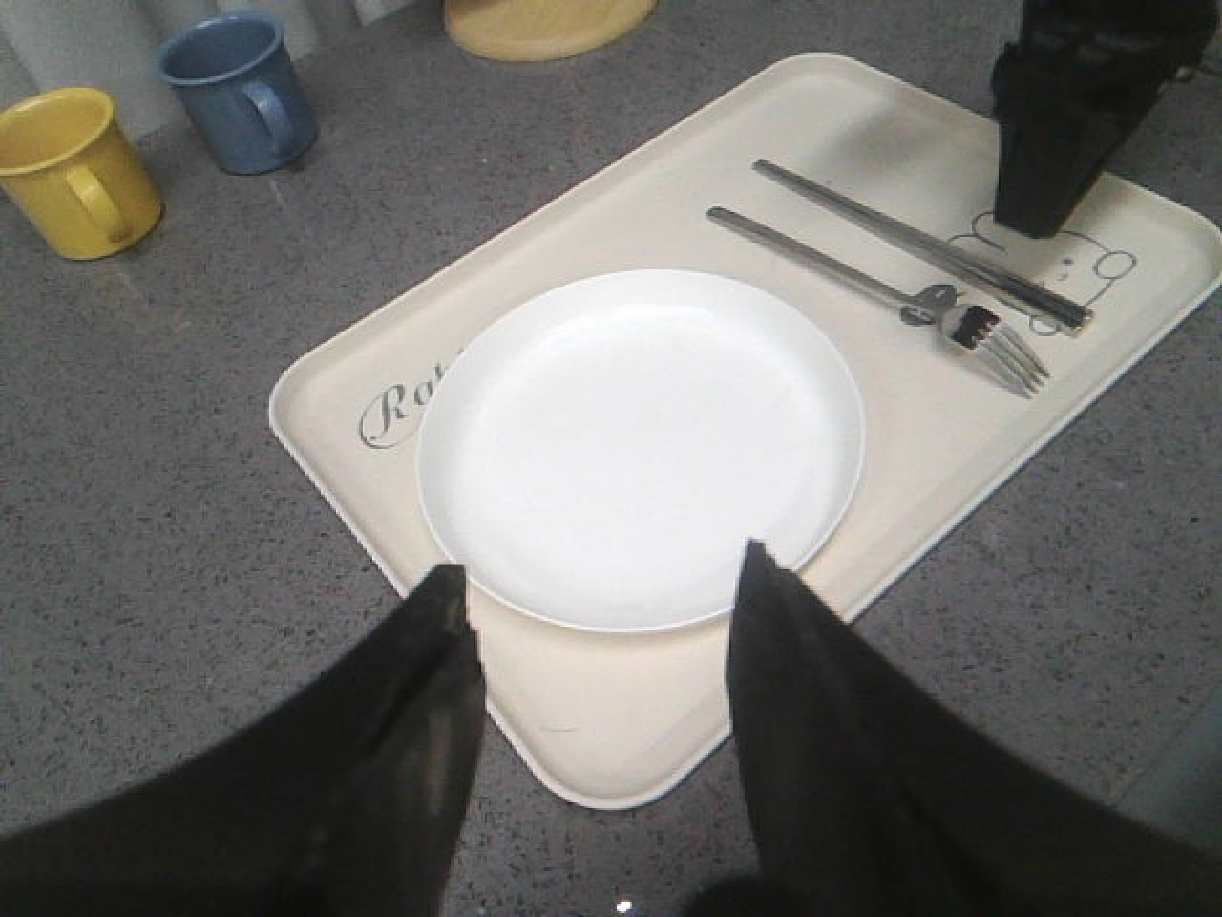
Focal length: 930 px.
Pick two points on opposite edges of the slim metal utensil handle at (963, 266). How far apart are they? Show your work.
Real span ≈ 18.6 cm
Edges: (755, 167), (1084, 324)
Span in the image = √((1084 − 755)² + (324 − 167)²) = 365 px
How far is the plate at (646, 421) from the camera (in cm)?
38.0
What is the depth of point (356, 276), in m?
0.500
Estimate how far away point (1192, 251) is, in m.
0.426
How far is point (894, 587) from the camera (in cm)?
34.5
